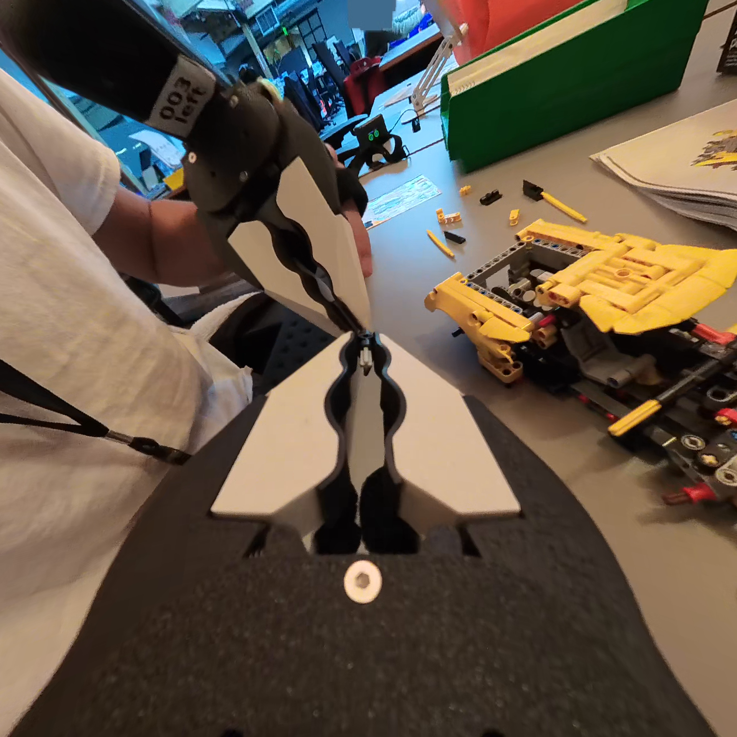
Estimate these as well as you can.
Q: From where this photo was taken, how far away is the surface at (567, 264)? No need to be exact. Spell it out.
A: twenty-two centimetres
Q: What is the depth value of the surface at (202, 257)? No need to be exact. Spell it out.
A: thirty-six centimetres
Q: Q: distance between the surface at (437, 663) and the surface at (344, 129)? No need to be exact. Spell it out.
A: one hundred fifty-five centimetres
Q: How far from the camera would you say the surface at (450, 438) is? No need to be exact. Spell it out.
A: eight centimetres
